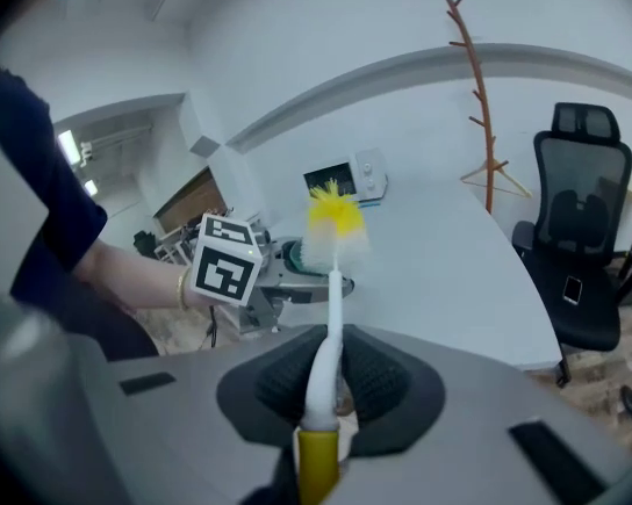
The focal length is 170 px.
Q1. Distance from camera: which is greater, the surface at (221, 269) or the surface at (184, 232)?
A1. The surface at (184, 232) is further away.

Q2. Distance from camera: which is greater, the surface at (271, 247) or the surface at (415, 156)?
A2. The surface at (415, 156) is further away.

Q3. Distance from camera: which is greater, the surface at (375, 161) or the surface at (289, 259)?
A3. The surface at (375, 161) is further away.

Q4. Report the depth value at the surface at (426, 317). I need it in cm.
A4. Roughly 25.0 cm from the viewpoint.

Q5. Give me the direct distance from the surface at (289, 259) to the surface at (221, 269). I need it in cm.
A5. About 10.5 cm apart.

